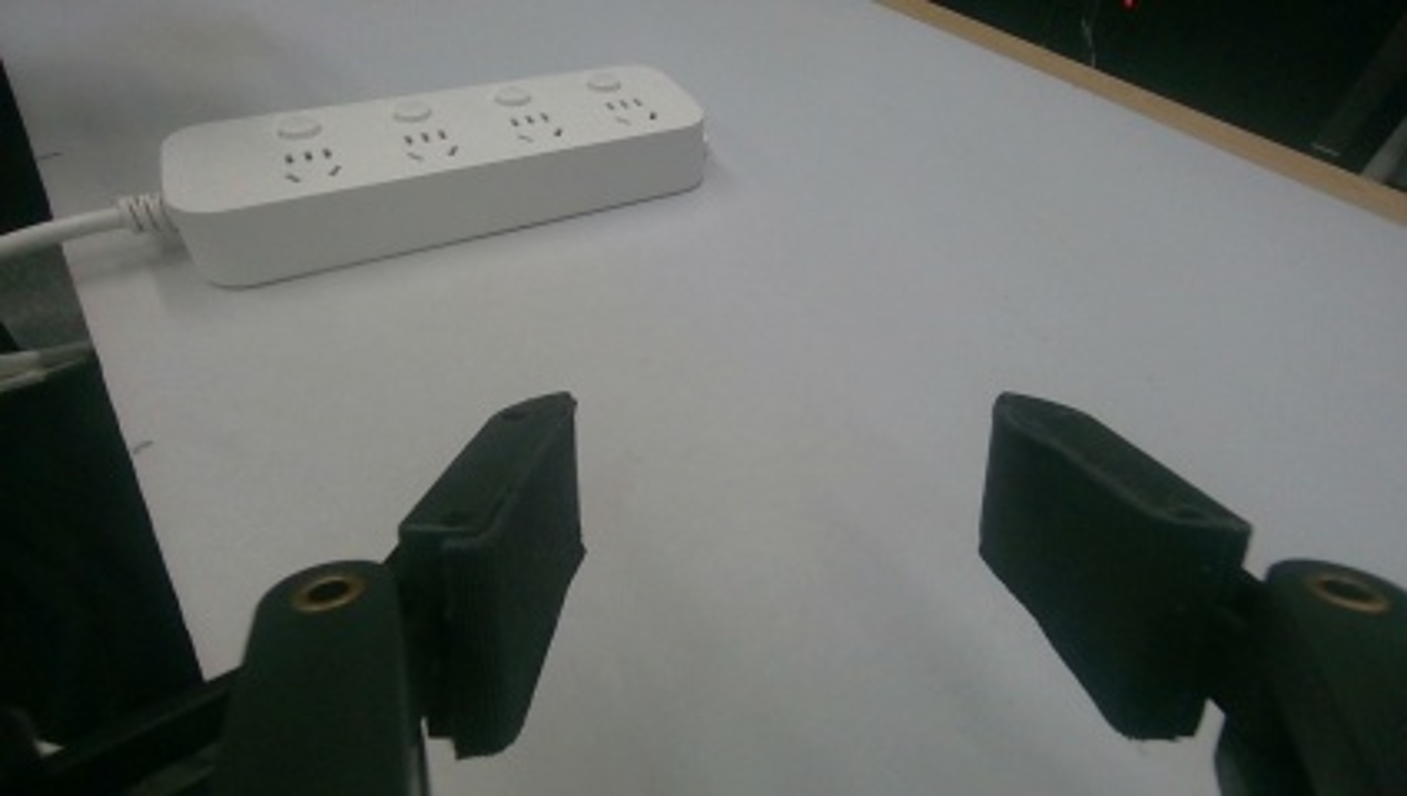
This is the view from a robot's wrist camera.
Let me know the depth of the power strip at (313,190).
(A) 35 cm (B) 25 cm (C) 49 cm (D) 18 cm
B
Tell me how long the power strip at (313,190) is, end to end.
(A) 32 cm (B) 20 cm (C) 51 cm
B
If I'm looking through this camera, how far away is the round button at (300,127)?
(A) 50 cm (B) 27 cm
B
Using depth, how far is the round button at (300,127) from the power strip at (313,190)?
(A) 5 cm (B) 9 cm (C) 29 cm (D) 16 cm
A
